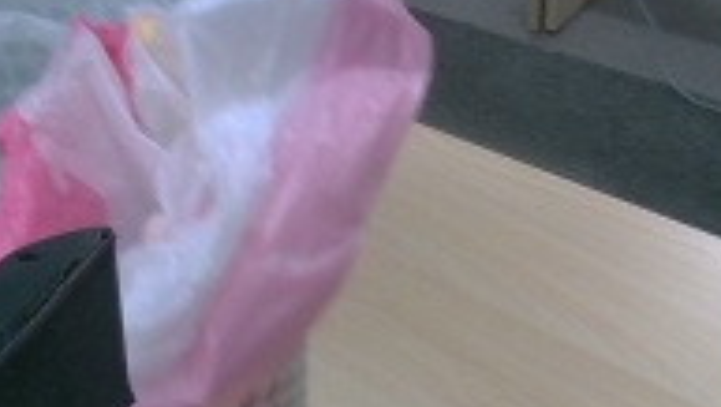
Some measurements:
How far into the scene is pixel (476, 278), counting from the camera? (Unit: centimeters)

Approx. 47.1 cm.

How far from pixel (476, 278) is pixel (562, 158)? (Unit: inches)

Approx. 42.5 in.

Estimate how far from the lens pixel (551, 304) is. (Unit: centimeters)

Approx. 45.2 cm.

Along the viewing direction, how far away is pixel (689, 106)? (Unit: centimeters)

Approx. 158.8 cm.

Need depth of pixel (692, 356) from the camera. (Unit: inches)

Approx. 16.5 in.

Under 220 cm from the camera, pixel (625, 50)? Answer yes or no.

Yes.

